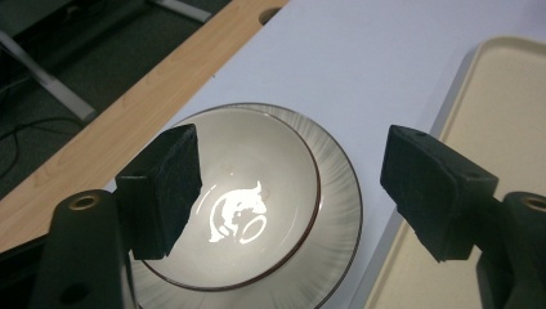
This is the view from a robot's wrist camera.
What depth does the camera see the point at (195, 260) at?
Approximately 20.8cm.
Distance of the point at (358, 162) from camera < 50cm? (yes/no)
Yes.
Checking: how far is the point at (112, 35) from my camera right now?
Approximately 153.5cm.
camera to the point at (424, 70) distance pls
Approximately 29.4cm.
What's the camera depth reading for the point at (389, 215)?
Approximately 21.7cm.
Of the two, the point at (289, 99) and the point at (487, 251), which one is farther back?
The point at (289, 99).
